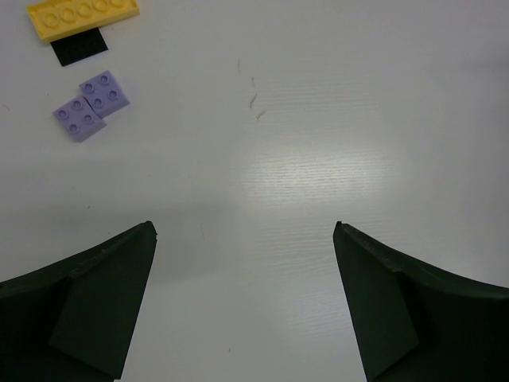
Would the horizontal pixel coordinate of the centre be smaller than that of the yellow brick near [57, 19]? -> No.
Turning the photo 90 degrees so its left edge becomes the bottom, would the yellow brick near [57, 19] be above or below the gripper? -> Below.
